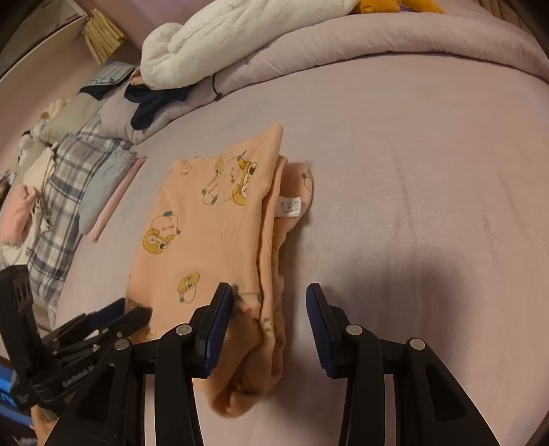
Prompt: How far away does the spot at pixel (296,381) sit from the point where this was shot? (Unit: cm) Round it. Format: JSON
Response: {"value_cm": 11}

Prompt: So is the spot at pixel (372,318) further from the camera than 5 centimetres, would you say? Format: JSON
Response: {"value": true}

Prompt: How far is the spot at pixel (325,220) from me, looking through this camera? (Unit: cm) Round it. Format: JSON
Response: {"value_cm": 16}

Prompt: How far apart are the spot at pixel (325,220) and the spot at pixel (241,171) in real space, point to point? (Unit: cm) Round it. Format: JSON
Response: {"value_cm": 7}

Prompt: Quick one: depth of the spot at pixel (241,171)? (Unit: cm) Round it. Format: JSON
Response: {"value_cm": 16}

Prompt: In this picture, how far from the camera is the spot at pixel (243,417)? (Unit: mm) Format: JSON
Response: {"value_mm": 100}

